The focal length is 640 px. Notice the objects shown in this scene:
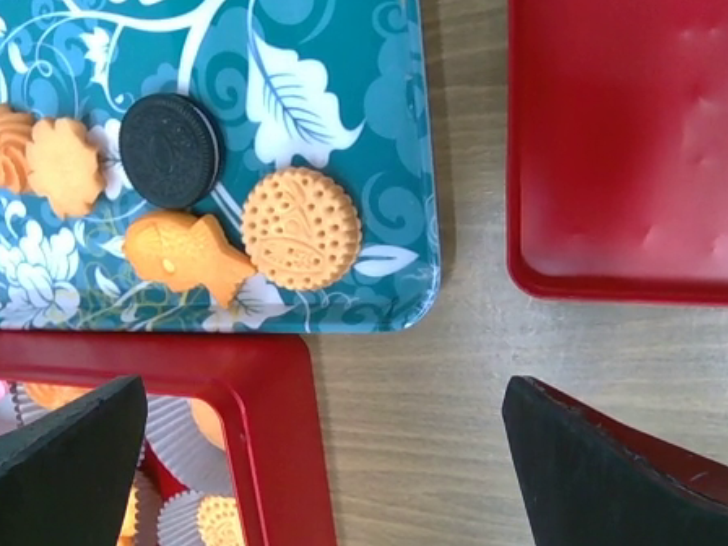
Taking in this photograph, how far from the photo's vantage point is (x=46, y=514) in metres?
0.093

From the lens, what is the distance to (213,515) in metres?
0.309

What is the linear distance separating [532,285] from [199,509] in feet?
0.665

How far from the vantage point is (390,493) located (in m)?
0.285

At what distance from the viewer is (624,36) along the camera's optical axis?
0.203 metres

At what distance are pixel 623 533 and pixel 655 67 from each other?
0.157 metres

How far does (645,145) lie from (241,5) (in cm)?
15.1

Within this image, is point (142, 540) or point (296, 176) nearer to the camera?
point (296, 176)

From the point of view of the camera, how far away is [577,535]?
109mm

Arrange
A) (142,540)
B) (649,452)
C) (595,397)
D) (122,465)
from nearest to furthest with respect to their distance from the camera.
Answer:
(649,452), (122,465), (595,397), (142,540)

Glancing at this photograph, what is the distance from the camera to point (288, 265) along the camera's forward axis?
252 mm

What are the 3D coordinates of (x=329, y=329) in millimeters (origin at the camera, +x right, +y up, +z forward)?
(-14, -23, 253)

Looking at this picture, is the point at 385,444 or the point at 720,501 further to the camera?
the point at 385,444

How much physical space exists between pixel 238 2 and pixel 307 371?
5.86 inches

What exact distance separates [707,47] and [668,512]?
6.40 inches

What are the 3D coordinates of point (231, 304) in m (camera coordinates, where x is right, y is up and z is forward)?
(-0.059, -0.014, 0.279)

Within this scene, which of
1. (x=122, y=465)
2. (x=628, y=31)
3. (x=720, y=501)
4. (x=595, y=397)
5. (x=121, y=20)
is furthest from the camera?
(x=121, y=20)

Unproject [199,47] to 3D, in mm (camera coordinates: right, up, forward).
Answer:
(-65, 88, 252)

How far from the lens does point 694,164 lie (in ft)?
0.677

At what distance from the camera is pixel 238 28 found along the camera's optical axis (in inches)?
9.60

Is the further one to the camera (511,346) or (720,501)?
(511,346)

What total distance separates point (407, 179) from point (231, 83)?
7.9cm

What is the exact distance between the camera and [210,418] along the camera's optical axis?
0.296 m
